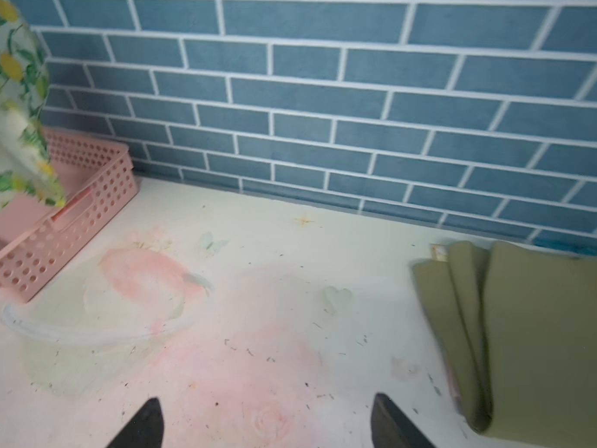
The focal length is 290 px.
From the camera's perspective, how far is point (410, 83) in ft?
1.254

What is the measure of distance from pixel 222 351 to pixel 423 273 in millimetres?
269

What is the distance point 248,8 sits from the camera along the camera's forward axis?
1.181 ft

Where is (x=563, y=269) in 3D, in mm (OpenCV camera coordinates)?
(291, 49, 364)

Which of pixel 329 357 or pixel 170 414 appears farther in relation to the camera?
pixel 329 357

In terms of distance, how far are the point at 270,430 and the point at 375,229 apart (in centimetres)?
29.8

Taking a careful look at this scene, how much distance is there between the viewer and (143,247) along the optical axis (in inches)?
16.30

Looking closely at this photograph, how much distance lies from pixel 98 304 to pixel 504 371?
451 millimetres

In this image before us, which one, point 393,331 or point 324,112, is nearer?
point 393,331

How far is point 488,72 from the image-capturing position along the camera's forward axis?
1.189 feet

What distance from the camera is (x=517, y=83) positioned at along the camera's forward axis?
14.37 inches

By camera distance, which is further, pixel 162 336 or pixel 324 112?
pixel 324 112

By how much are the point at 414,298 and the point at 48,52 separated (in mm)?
653

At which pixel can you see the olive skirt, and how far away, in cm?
[569, 349], 30.0 cm

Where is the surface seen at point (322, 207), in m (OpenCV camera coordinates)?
(0.036, -0.024, 0.496)

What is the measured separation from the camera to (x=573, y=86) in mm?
358

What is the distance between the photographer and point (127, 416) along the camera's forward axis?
0.268m

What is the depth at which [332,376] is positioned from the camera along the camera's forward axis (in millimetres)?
314
